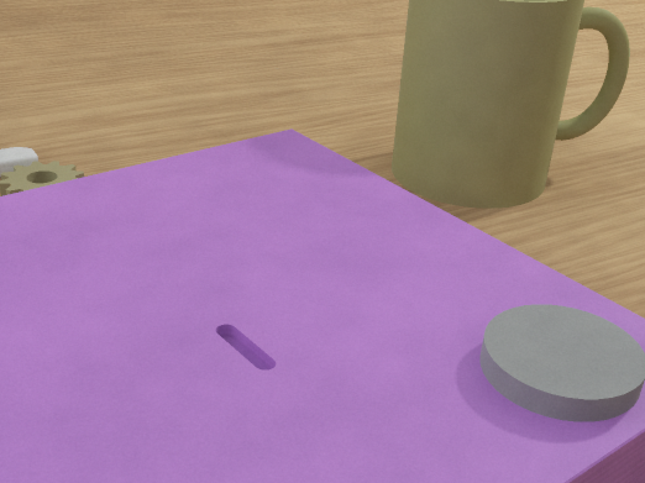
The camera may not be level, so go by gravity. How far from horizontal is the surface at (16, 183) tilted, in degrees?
1
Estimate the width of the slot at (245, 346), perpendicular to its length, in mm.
6
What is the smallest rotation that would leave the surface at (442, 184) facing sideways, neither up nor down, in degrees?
0
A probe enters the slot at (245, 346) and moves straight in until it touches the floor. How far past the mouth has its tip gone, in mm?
4
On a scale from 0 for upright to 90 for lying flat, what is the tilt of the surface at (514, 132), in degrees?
0
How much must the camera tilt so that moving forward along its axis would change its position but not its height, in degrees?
29
